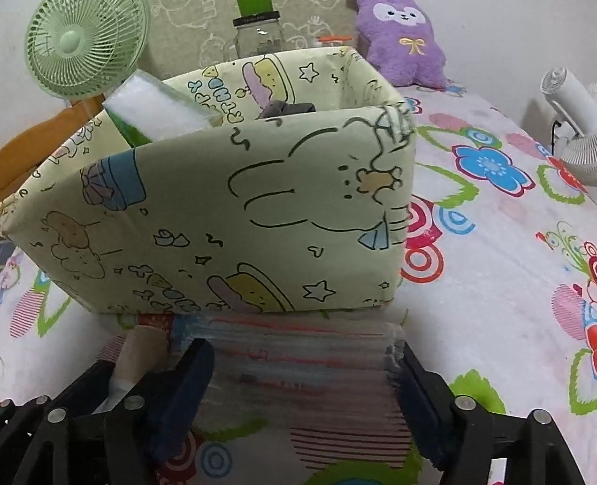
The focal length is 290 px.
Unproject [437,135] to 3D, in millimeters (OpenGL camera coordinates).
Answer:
(141, 113, -260)

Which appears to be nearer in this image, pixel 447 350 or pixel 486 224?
pixel 447 350

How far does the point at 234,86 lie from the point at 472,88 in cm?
59.9

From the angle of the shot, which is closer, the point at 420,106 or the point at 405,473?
the point at 405,473

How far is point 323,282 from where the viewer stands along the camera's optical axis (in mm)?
116

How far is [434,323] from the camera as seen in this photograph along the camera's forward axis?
126 mm

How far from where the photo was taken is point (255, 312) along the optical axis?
13.6 centimetres

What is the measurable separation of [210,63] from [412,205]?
517 mm

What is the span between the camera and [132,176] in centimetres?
7.8

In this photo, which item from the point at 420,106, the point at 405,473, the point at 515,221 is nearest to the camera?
the point at 405,473

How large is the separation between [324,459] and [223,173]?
11.1 centimetres

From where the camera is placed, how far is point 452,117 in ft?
0.97

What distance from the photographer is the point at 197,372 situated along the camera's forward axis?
0.09 m

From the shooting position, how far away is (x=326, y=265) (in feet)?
0.35

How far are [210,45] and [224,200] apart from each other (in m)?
0.55

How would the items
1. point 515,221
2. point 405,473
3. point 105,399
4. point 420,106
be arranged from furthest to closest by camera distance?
point 420,106 > point 515,221 > point 105,399 > point 405,473

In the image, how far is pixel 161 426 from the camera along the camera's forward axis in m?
0.06

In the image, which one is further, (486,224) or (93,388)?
(486,224)

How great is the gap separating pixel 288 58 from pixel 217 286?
163mm

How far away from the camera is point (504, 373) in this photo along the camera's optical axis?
0.10 metres

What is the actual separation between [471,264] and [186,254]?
0.15 metres

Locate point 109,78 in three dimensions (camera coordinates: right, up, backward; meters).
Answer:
(-0.277, 0.252, -0.308)

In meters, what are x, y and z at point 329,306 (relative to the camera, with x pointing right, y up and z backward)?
(0.014, -0.029, -0.129)
